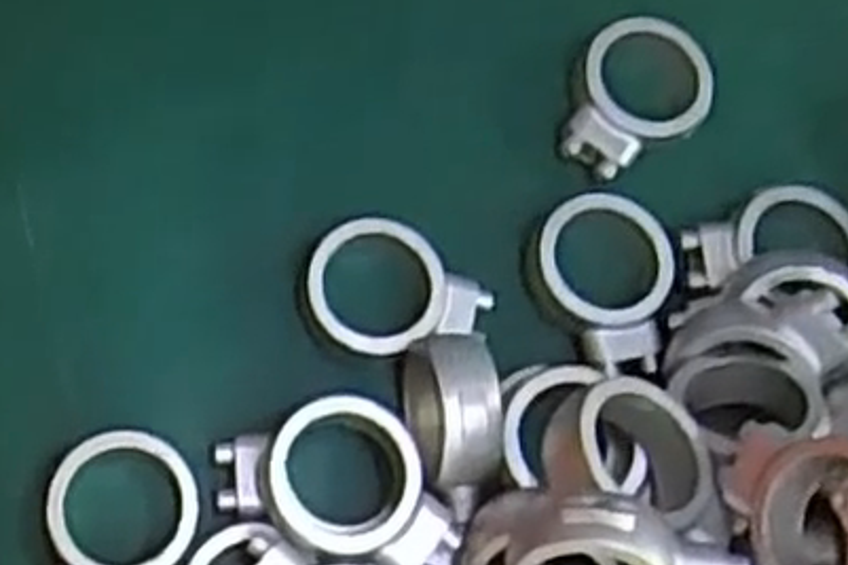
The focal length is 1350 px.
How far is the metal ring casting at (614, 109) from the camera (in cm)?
26.5
